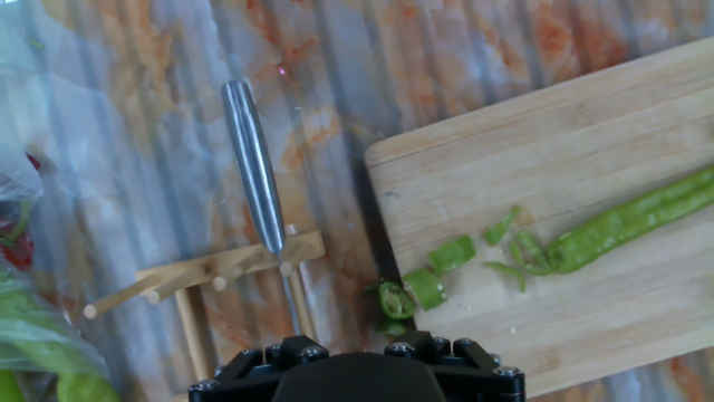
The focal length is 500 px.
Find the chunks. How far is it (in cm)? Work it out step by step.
Pixel: (424, 284)
Opposite edges: (416, 271), (434, 308)
Size in the image = sqrt((434 - 416)^2 + (308 - 271)^2) = 41 px
True size ≈ 3.2 cm
Depth = focal length * true size / size in the image = 500 * 3.2 / 41 = 39.0 cm
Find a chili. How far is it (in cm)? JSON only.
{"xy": [625, 223], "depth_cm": 37.6}
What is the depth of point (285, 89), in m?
0.42
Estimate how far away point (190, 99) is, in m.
0.43
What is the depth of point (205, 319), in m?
0.44
